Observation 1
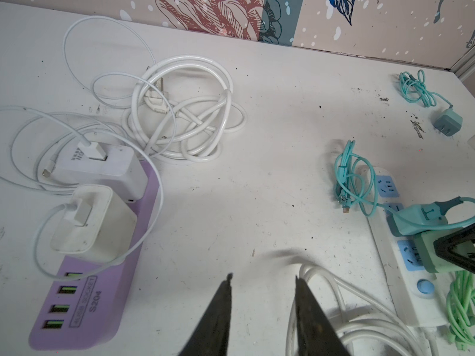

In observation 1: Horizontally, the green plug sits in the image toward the right.
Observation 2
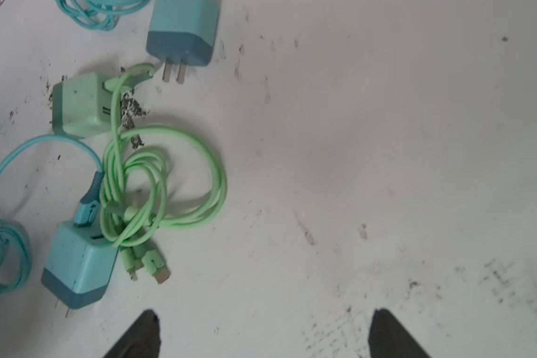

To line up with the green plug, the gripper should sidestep left.
